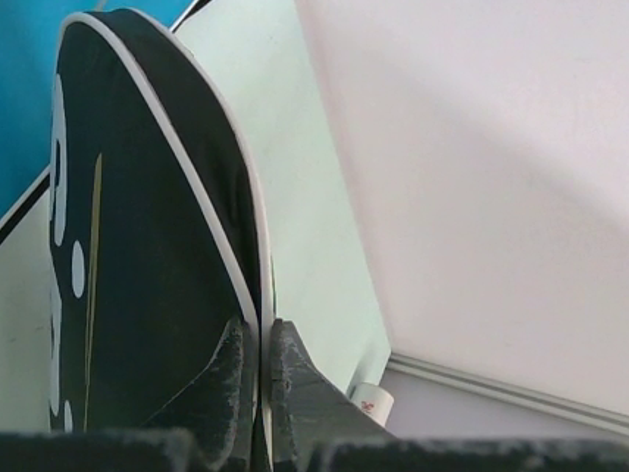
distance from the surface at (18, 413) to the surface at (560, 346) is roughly 78 centimetres
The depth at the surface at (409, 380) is 113 centimetres.
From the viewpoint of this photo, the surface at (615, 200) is 63 centimetres away.
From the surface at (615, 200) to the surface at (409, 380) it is 60 centimetres.
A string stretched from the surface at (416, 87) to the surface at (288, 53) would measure 14 centimetres.
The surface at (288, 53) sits 57 centimetres from the camera.
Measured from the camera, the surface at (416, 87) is 61 centimetres away.
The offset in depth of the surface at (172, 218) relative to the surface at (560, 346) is -73 centimetres.
